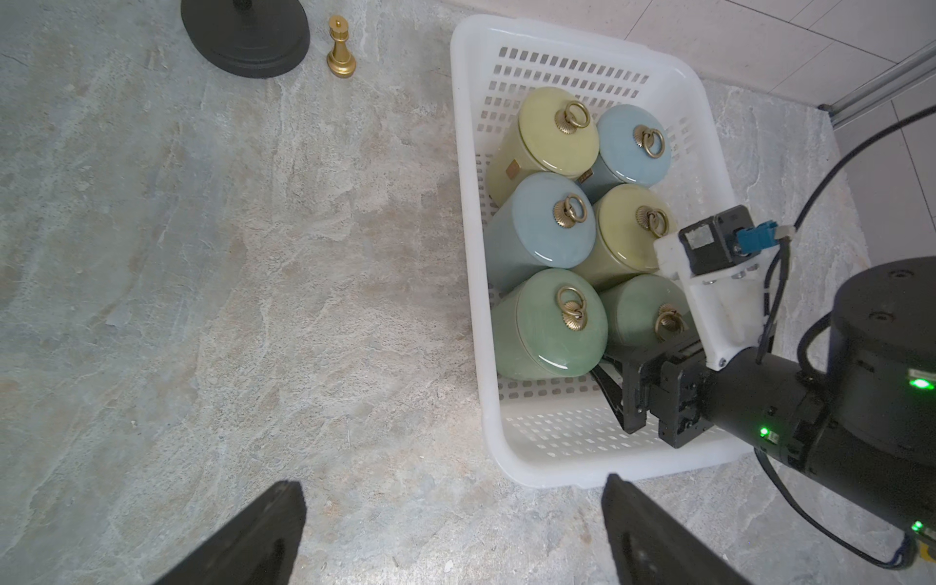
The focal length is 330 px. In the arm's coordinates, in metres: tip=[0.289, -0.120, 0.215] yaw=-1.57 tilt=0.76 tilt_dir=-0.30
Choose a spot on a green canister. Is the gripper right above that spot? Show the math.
Green canister: pixel (637, 303)
Where the gripper would land: (394, 427)
Gap right in the picture ≈ 0.182 m
Gap up in the picture ≈ 0.091 m
Picture right, in the arm's axes = (cos(yaw), sin(yaw)) = (cos(-1.57), sin(-1.57)) = (0.001, -1.000)
Picture up, in the arm's axes = (-sin(yaw), cos(yaw)) = (1.000, 0.001)
Move = gap right × picture right + gap up × picture up = 0.182 × (0.001, -1.000) + 0.091 × (1.000, 0.001) = (0.091, -0.182) m
New position = tip + move = (0.289, -0.120) + (0.091, -0.182) = (0.380, -0.302) m
Length of the move = √(0.091² + (-0.182)²) = 0.203 m
Lined up (within 0.02 m)? 0.203 ≥ 0.02, so no
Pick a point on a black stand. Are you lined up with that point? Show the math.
Black stand: pixel (245, 35)
Where the gripper would land: (394, 427)
Gap right in the picture ≈ -0.154 m
Gap up in the picture ≈ 0.335 m
Picture right, in the arm's axes = (cos(yaw), sin(yaw)) = (cos(-1.57), sin(-1.57)) = (0.001, -1.000)
Picture up, in the arm's axes = (-sin(yaw), cos(yaw)) = (1.000, 0.001)
Move = gap right × picture right + gap up × picture up = -0.154 × (0.001, -1.000) + 0.335 × (1.000, 0.001) = (0.335, 0.154) m
New position = tip + move = (0.289, -0.120) + (0.335, 0.154) = (0.624, 0.034) m
Length of the move = √(0.335² + 0.154²) = 0.369 m
Lined up (within 0.02 m)? 0.369 ≥ 0.02, so no
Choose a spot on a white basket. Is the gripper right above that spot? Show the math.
White basket: pixel (471, 254)
Where the gripper would land: (394, 427)
Gap right in the picture ≈ 0.039 m
Gap up in the picture ≈ 0.114 m
Picture right, in the arm's axes = (cos(yaw), sin(yaw)) = (cos(-1.57), sin(-1.57)) = (0.001, -1.000)
Picture up, in the arm's axes = (-sin(yaw), cos(yaw)) = (1.000, 0.001)
Move = gap right × picture right + gap up × picture up = 0.039 × (0.001, -1.000) + 0.114 × (1.000, 0.001) = (0.114, -0.039) m
New position = tip + move = (0.289, -0.120) + (0.114, -0.039) = (0.403, -0.159) m
Length of the move = √(0.114² + (-0.039)²) = 0.120 m
Lined up (within 0.02 m)? 0.120 ≥ 0.02, so no
